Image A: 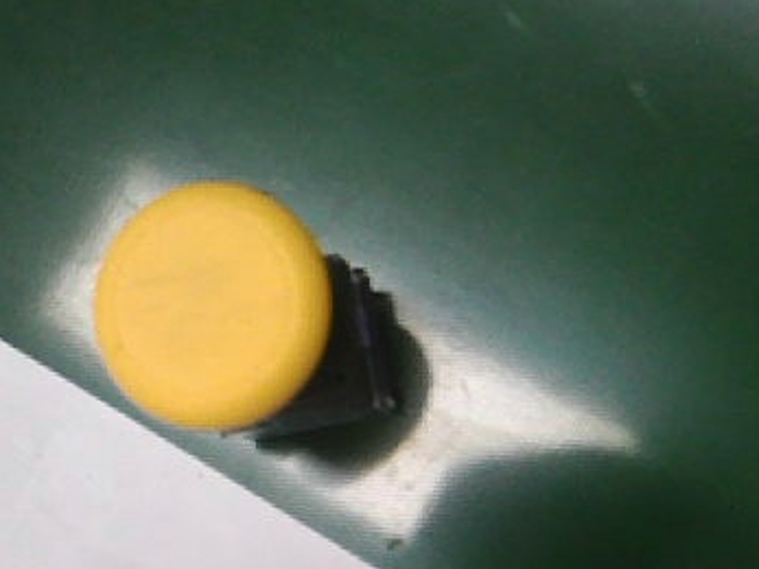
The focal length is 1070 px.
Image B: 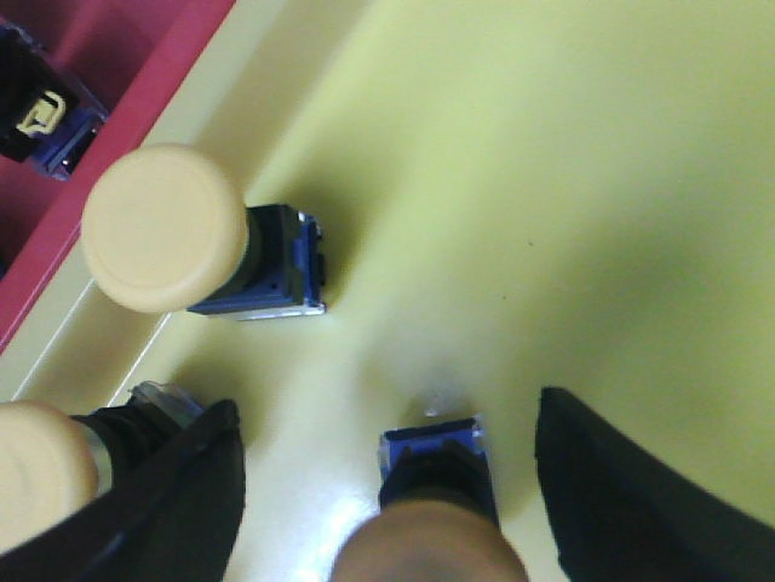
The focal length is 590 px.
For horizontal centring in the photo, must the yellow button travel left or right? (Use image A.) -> Right.
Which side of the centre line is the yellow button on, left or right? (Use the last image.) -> Left.
